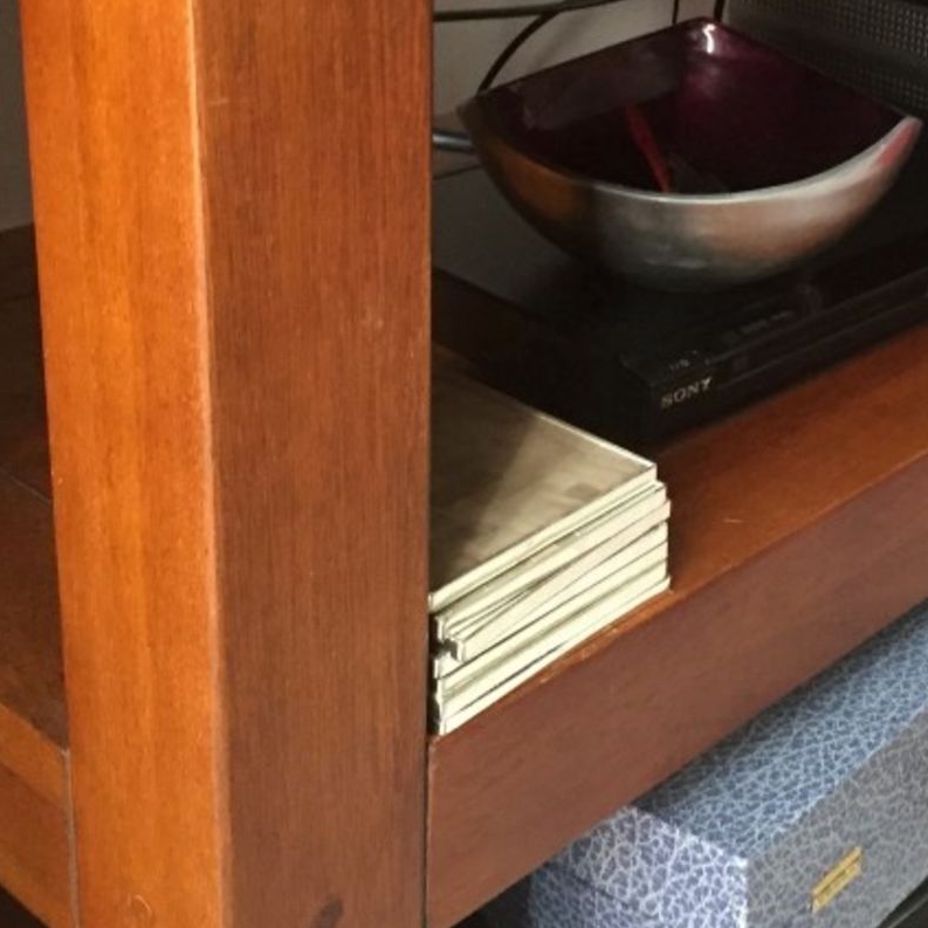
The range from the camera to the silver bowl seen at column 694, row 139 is 125.2 cm.
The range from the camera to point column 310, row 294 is 84.8 cm.
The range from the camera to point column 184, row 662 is 87.0 cm.
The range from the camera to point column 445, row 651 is 92.4 cm.
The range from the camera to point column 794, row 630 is 103.8 cm.
